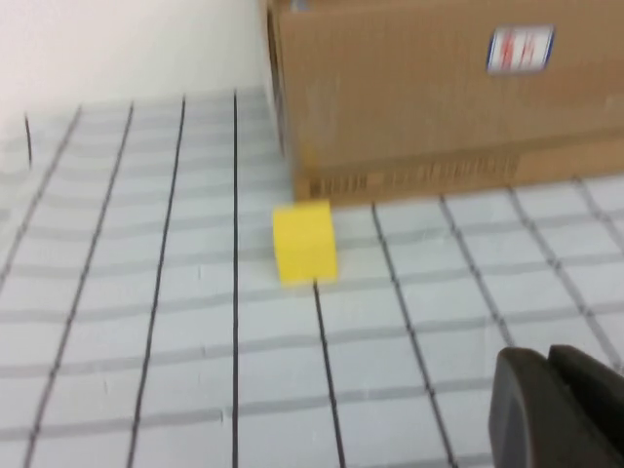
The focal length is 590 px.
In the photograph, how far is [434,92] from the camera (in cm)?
35.5

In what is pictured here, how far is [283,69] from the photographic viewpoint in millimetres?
332

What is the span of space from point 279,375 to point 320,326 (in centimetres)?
4.0

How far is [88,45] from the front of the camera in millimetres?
525

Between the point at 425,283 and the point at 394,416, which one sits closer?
the point at 394,416

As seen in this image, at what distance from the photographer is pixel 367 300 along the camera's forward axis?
0.35m

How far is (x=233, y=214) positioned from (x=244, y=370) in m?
0.14

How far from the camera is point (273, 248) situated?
0.39m

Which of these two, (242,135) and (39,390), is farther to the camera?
(242,135)

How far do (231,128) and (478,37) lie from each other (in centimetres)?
24.7

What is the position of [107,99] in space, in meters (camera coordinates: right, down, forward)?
(-0.189, -0.134, 0.561)

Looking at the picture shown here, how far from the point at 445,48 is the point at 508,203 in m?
0.13

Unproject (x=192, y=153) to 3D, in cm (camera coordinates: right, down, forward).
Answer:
(-9.6, -7.3, 49.1)

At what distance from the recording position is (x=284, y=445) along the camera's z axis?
27.7 centimetres

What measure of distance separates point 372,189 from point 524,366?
1.018ft

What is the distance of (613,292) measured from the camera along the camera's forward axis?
0.34 metres

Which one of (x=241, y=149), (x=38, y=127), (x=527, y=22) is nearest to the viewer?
(x=527, y=22)

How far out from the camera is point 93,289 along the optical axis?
37.0 centimetres

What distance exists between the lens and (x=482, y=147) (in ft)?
1.28

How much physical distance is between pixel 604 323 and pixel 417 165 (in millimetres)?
148

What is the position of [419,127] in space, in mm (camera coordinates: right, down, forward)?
(70, -72, 372)

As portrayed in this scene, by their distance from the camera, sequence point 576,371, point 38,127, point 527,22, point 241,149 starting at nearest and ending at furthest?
point 576,371 → point 527,22 → point 241,149 → point 38,127

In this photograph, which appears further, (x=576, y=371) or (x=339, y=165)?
(x=339, y=165)
